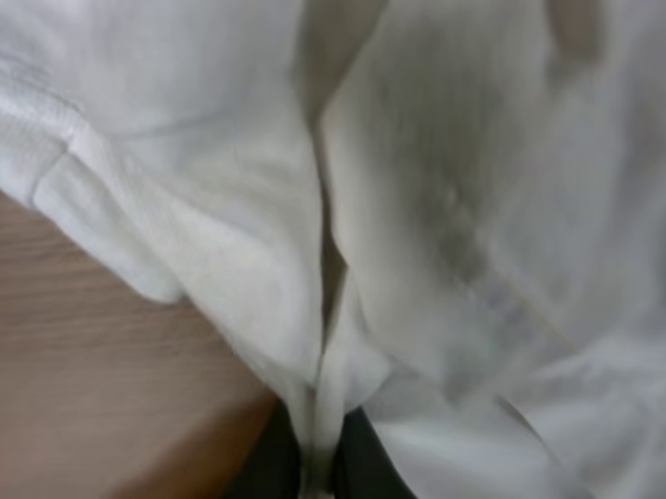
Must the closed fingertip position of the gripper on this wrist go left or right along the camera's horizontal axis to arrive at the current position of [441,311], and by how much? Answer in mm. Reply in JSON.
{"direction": "right", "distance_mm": 28}

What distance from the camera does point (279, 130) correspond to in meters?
0.09

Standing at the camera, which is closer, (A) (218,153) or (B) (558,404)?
(A) (218,153)

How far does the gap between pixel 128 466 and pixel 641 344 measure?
0.13m

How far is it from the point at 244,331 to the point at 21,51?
0.222 feet

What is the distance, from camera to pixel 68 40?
80mm

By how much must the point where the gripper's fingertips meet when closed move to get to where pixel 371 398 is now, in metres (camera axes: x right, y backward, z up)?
(0.012, -0.007, 0.000)

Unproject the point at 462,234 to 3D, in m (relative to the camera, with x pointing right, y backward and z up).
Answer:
(0.028, -0.099, 0.003)

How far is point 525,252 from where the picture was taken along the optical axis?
0.331 ft

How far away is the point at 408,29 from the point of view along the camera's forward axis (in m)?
0.09

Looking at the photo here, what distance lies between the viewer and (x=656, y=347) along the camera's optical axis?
112 mm

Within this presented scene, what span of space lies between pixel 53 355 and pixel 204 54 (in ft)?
0.24

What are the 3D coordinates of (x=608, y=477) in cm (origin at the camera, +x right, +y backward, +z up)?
(7.3, -12.0, -6.1)

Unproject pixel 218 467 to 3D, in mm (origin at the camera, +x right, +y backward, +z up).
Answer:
(-30, -115, -56)

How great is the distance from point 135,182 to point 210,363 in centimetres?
4.5

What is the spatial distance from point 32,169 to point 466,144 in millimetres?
86

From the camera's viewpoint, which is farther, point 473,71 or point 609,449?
point 609,449

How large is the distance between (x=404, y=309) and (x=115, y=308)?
0.06 m

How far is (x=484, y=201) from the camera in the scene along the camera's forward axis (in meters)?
0.10

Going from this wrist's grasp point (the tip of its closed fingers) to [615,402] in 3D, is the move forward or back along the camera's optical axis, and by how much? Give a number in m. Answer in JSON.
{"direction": "forward", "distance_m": 0.019}

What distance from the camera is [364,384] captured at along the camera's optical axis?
10.1cm

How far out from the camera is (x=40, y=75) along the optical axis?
8.1 cm

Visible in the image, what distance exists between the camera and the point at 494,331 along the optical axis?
104mm

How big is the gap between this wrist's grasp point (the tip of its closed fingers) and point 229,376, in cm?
2.5
